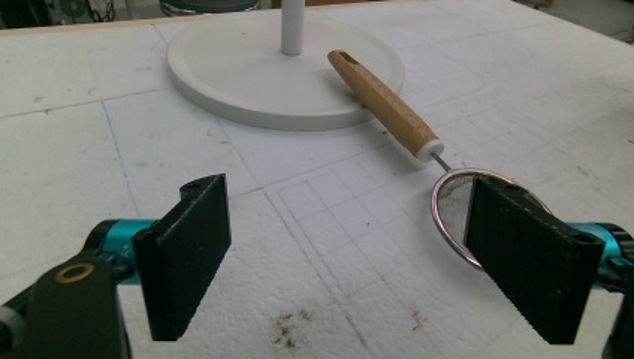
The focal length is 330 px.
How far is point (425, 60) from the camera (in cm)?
34.4
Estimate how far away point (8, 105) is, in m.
0.211
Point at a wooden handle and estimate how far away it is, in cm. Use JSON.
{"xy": [396, 115], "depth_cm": 21.3}
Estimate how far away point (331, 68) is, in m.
0.282
